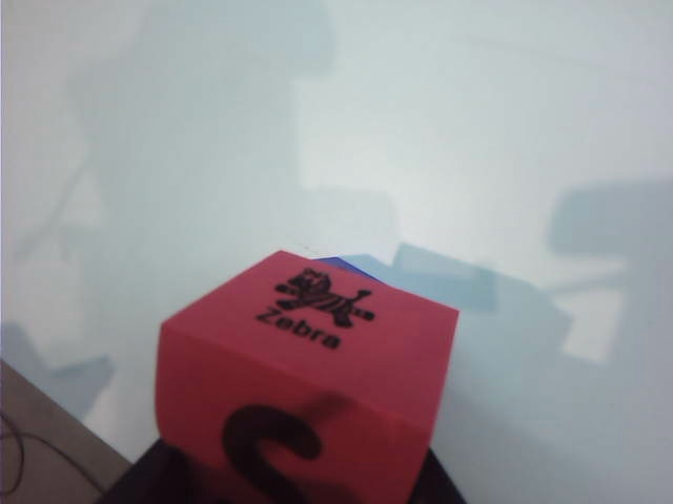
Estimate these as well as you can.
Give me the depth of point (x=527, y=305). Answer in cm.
18.0 centimetres

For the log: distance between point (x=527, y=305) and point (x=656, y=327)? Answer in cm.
4.3 centimetres

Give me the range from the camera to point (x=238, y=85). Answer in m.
0.214 metres

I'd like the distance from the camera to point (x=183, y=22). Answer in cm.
22.2 centimetres

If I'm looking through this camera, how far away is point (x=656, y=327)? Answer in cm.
16.7 centimetres

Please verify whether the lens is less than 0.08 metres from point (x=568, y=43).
no

